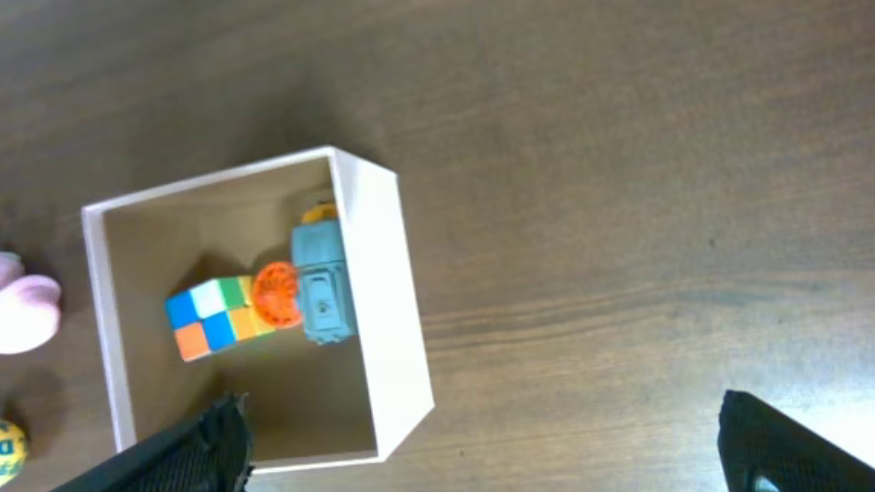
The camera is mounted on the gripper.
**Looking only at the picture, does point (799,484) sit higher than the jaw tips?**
no

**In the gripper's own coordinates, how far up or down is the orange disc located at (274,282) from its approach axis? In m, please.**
0.115 down

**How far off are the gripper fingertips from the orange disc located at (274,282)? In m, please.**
0.323

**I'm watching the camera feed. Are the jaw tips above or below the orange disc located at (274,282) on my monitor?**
below

